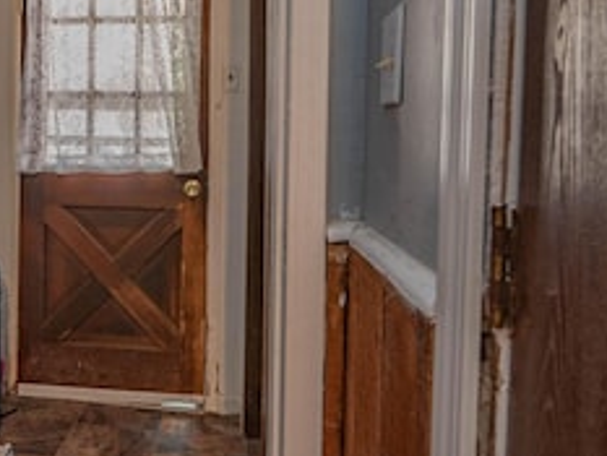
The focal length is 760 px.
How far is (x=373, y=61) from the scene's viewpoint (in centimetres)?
123

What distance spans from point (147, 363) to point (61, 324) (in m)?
0.44

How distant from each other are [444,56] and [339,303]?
0.60 meters

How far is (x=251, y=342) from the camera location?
3.16m

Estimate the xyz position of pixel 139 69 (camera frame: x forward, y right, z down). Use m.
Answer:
(3.30, -0.74, -0.72)

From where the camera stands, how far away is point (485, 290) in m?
0.71

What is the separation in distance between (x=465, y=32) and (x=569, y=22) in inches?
5.2

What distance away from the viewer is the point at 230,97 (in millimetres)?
3354

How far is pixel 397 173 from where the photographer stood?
105 cm

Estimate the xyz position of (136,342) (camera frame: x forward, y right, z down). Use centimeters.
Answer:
(349, -79, 53)

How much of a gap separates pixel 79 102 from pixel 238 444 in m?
1.62

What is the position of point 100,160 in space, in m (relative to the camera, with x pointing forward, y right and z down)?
(3.34, -0.93, -0.31)

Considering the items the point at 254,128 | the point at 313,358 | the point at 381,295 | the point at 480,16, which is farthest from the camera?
the point at 254,128

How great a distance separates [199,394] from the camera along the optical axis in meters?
3.51

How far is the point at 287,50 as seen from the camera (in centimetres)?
128

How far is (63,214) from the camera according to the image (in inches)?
133

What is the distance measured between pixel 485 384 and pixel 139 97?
2.84 m

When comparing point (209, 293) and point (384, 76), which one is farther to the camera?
point (209, 293)

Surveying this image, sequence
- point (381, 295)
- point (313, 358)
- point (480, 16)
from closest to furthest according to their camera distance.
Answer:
1. point (480, 16)
2. point (381, 295)
3. point (313, 358)

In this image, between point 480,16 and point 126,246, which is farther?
point 126,246

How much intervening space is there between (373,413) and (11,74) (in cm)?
278

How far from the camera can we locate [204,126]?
339cm
